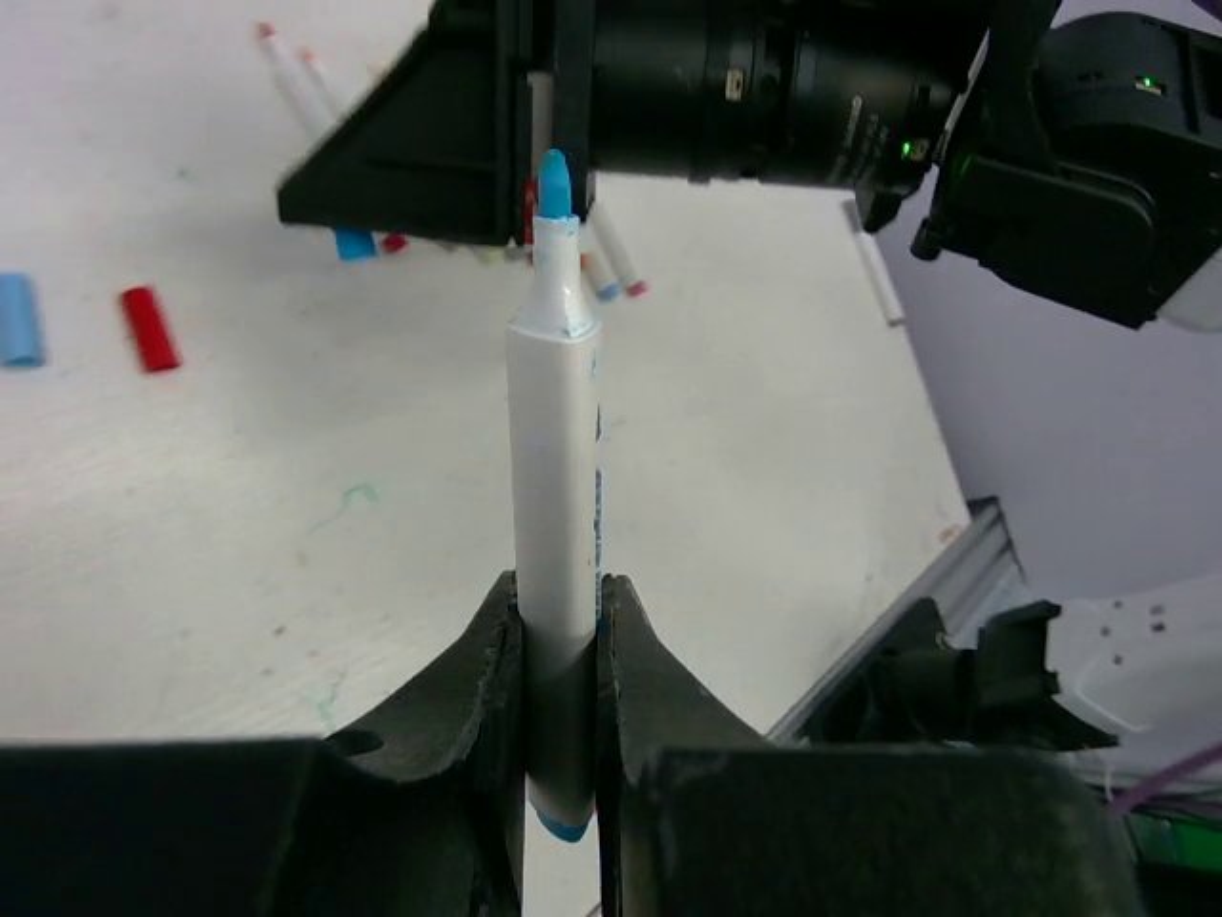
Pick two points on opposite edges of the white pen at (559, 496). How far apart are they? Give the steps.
Physical size ~ 1.1 cm
Opposite edges: (514, 496), (598, 496)
Apparent size = 598 - 514 = 84 px
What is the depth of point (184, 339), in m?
0.288
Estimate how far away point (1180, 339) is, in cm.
60.5
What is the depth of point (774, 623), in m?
0.494
